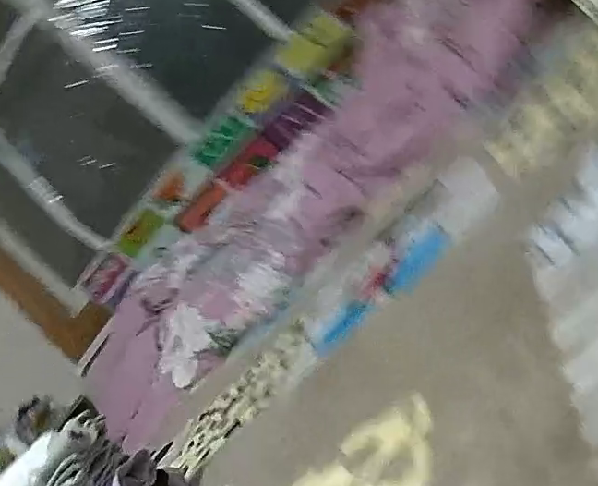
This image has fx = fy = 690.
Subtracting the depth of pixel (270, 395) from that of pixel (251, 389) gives 148 mm.
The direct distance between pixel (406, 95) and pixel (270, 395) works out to 887 mm.
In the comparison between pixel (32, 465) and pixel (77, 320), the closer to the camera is pixel (32, 465).
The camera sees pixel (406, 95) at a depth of 1418 mm.
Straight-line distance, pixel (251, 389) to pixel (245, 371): 167 mm.
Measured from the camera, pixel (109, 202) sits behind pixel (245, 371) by 892 mm.
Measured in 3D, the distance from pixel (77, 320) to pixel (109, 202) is 406 mm.
